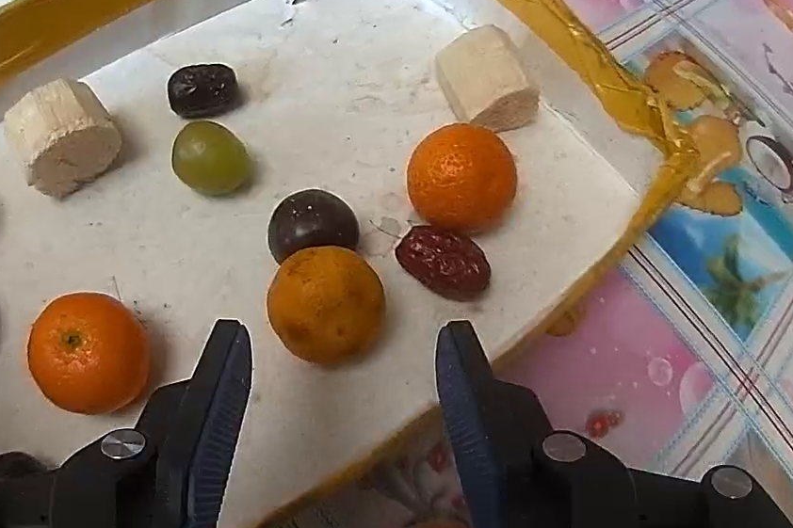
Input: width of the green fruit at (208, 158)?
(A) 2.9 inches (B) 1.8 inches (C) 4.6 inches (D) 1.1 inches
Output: D
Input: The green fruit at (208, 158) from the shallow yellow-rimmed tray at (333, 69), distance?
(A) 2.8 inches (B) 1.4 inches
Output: A
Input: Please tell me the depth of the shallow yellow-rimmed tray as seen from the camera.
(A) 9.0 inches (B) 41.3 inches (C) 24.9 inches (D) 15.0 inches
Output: A
